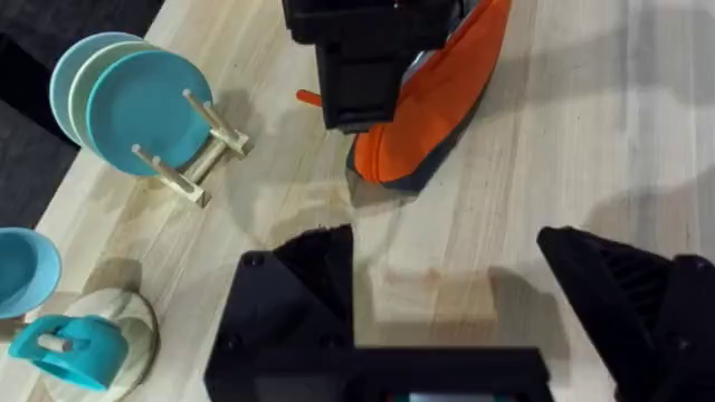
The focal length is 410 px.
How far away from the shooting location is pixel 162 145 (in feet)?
1.26

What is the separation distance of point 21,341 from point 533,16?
0.52 metres

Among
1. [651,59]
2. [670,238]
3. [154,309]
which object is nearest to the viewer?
[670,238]

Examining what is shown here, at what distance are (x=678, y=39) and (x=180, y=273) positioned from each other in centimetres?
52.5

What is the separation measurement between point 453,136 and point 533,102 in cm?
8.7

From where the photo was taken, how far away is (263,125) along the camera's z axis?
425 mm

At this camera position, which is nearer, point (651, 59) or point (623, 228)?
point (623, 228)

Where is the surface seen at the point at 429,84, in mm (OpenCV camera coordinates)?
(57, -92, 309)

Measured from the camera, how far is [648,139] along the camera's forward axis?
1.183ft

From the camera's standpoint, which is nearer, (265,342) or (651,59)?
(265,342)

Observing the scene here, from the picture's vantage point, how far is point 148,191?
414mm

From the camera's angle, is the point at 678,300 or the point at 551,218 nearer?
the point at 678,300

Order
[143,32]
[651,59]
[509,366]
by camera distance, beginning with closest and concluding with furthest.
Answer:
[509,366] < [651,59] < [143,32]

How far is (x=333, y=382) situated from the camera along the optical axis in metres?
0.10

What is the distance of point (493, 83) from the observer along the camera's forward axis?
1.332 ft

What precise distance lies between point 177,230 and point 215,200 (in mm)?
45

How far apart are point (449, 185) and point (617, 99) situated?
178mm

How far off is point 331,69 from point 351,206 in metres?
0.21

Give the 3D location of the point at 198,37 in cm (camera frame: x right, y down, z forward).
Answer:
(-18.8, -20.2, 49.0)

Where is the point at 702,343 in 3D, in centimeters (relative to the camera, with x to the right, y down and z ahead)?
(10.5, 4.2, 12.3)

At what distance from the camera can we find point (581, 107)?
38.2cm

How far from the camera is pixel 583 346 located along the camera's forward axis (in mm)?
304

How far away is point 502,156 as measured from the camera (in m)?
0.37
